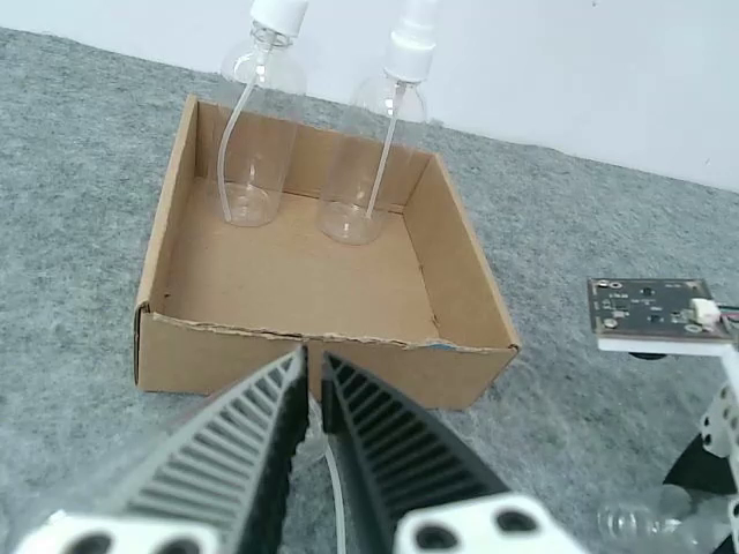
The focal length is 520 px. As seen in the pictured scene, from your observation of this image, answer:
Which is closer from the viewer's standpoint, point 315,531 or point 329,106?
point 315,531

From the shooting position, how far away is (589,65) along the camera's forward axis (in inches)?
21.69

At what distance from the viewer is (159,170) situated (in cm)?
38.6

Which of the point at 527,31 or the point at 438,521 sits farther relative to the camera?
the point at 527,31

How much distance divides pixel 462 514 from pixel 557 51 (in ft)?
1.820

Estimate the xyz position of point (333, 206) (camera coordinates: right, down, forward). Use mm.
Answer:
(-26, -56, 385)

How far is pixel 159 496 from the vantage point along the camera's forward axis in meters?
0.088

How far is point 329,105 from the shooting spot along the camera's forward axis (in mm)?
551

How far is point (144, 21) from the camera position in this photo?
0.476 meters

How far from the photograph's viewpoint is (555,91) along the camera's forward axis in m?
0.567

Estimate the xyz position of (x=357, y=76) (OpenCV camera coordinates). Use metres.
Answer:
(-0.012, -0.214, 0.546)

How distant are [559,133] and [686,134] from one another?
15.6cm

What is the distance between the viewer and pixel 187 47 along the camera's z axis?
1.627ft

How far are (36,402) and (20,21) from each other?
40.6 centimetres

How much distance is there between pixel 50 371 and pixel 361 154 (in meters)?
0.226

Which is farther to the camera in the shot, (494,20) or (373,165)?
(494,20)

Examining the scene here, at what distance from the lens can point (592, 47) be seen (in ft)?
1.757

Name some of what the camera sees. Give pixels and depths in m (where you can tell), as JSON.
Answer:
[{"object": "cardboard box", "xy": [277, 277]}, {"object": "bright pale wall", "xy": [577, 69], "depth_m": 0.552}]
